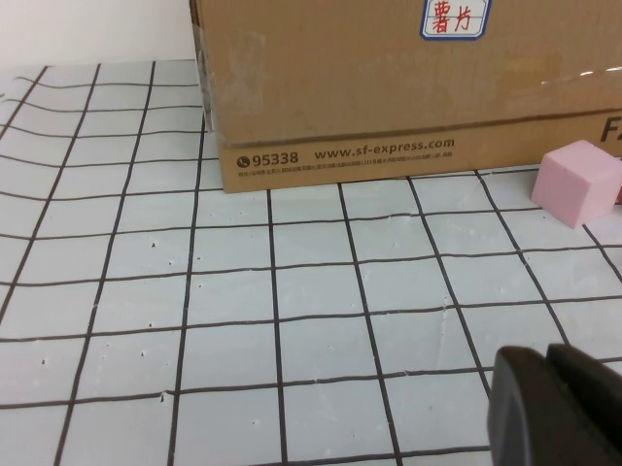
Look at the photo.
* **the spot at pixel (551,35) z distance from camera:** 13.7 inches
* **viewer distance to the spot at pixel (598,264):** 13.5 inches
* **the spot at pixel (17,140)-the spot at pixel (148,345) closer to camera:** The spot at pixel (148,345)
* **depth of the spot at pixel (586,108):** 15.3 inches
